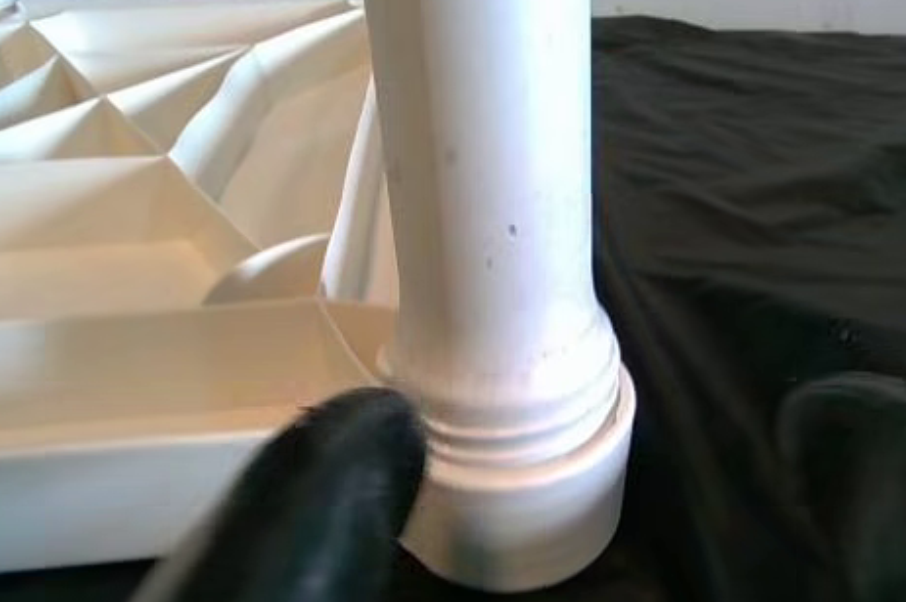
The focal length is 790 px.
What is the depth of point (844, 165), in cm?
39.6
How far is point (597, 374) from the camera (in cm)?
15.4
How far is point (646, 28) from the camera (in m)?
0.62
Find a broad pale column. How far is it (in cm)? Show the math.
Location: (503, 350)
Endpoints: (396, 239), (589, 222)
Size in the image = sqrt((589 - 396)^2 + (239 - 222)^2) = 194 px
Actual size: about 3.3 cm
Distance = focal length * actual size / size in the image = 790 * 3.3 / 194 = 13.4 cm
